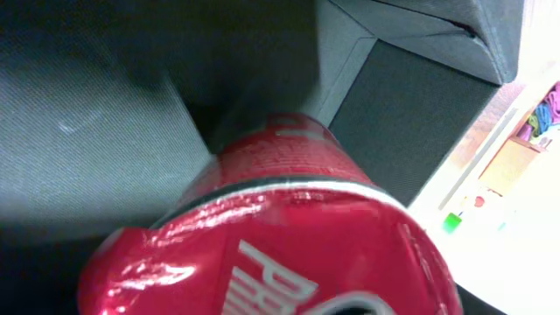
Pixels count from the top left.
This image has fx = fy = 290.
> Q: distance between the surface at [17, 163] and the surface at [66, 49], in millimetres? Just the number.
44
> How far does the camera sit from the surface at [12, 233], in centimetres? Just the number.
11.0
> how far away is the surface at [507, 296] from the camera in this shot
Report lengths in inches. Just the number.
85.1
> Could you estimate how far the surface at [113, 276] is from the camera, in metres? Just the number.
0.055
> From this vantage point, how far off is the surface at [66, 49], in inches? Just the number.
3.5
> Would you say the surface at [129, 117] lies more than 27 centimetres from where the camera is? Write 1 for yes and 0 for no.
0
